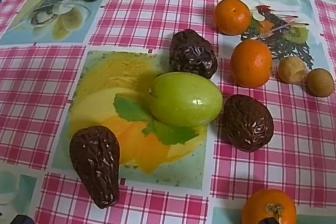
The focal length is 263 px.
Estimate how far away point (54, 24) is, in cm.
26.2
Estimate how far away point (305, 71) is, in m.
0.191
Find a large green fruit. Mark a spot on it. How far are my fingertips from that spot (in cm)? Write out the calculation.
Where the fingertips would meet: pixel (142, 208), depth ≈ 13.1 cm
Large green fruit: pixel (186, 99), depth ≈ 17.2 cm
Ahead = object depth − fingertip depth = 17.2 − 13.1 = 4.1 cm
Right of the fingertips ≈ 2.9 cm
Down from the fingertips ≈ -6.2 cm
Total distance = √(ahead² + right² + down²) = √(4.1² + 2.9² + (-6.2)²) = 8.0 cm
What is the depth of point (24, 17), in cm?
27.6
